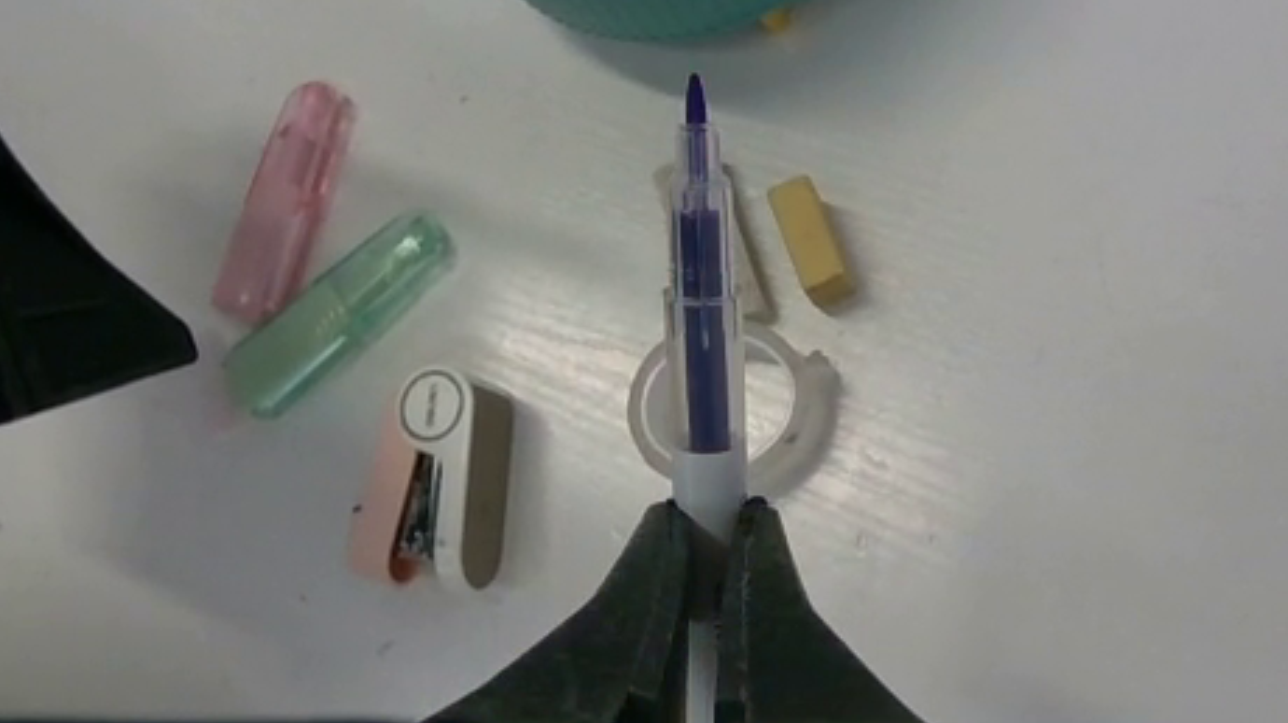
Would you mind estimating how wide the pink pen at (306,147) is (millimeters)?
It's about 27 mm across.
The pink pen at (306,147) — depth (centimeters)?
Close to 36.7 cm.
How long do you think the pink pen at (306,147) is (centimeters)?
Approximately 8.5 cm.
